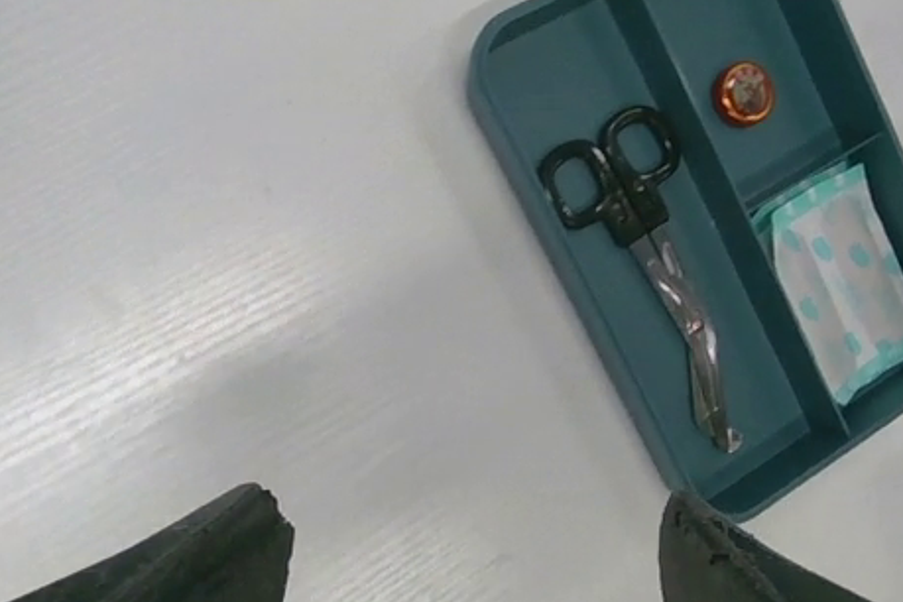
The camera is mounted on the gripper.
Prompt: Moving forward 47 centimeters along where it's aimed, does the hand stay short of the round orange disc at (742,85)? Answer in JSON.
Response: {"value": false}

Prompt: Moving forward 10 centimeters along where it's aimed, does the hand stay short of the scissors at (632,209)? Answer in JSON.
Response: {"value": true}

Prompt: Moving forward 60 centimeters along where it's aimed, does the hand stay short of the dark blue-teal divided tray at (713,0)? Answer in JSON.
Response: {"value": false}

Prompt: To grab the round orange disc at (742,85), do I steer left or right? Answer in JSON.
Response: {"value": "right"}

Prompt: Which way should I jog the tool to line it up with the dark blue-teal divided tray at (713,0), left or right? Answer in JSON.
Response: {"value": "right"}

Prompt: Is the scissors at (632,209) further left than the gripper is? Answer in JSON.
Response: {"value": false}

